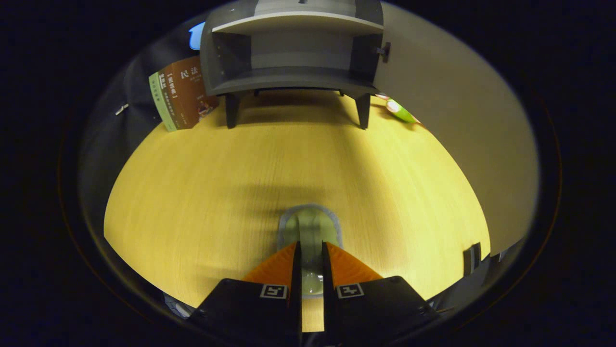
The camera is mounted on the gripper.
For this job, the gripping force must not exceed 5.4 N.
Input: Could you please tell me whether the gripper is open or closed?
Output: Nearly closed, with a narrow gap
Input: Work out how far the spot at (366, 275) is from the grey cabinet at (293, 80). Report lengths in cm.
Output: ~34.7 cm.
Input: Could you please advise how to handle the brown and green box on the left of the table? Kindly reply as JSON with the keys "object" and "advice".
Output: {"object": "brown and green box", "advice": "Grip it gently by opposite sides so that it is not crushed, and keep it clear of nearby objects while lifting."}
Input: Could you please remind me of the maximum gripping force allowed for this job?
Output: 5.4 N
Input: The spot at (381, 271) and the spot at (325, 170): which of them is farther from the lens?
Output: The spot at (325, 170).
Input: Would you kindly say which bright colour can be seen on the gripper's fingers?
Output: Orange
